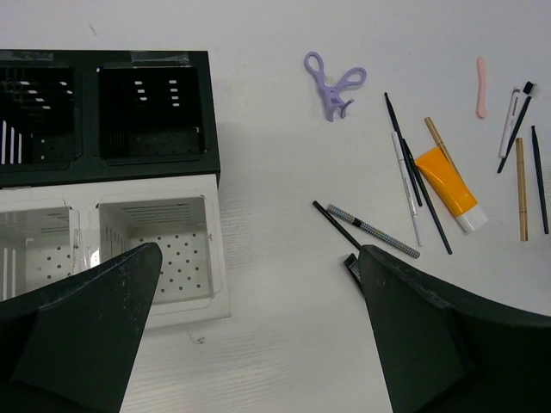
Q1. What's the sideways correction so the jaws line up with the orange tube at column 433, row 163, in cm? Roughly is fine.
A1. right 21

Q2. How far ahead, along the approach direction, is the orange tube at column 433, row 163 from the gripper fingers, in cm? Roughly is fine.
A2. 24

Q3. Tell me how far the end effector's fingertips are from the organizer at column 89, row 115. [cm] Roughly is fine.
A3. 18

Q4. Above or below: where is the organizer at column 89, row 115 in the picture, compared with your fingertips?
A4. above

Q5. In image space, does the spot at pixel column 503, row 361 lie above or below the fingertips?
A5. below

